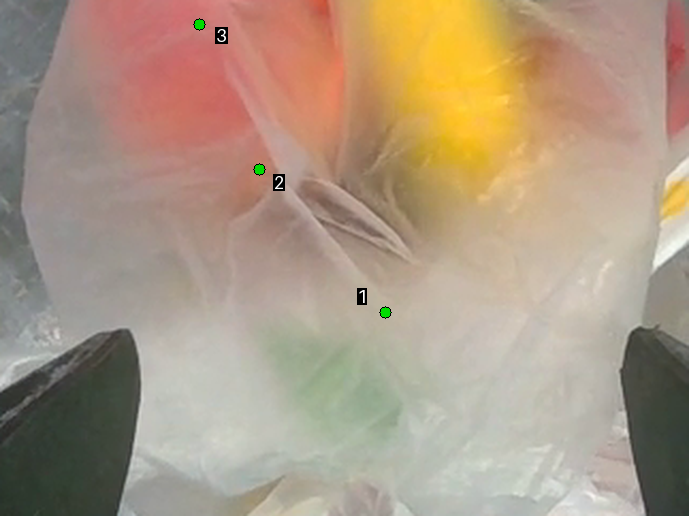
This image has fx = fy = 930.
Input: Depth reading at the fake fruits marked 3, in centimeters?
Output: 19.7 cm.
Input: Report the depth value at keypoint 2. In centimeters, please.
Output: Around 18.8 cm.
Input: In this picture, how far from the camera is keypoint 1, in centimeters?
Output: Close to 17.9 cm.
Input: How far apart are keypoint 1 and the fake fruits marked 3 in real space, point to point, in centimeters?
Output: My estimate is 7.4 cm.
